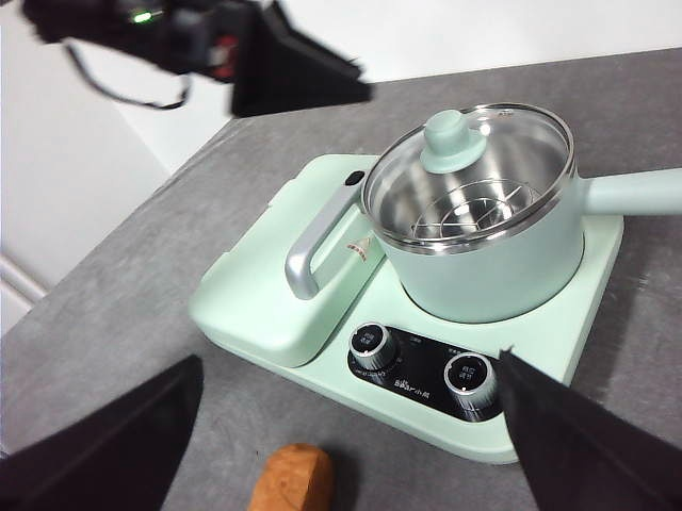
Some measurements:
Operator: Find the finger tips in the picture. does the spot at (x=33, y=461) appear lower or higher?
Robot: In the picture, the spot at (x=33, y=461) appears lower than the finger tips.
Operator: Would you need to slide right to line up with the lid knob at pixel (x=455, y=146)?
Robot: yes
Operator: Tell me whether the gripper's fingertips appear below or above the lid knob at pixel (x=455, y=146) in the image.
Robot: The gripper's fingertips appear below the lid knob at pixel (x=455, y=146) in the image.
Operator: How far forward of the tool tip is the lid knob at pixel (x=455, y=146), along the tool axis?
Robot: 9.3 inches more.
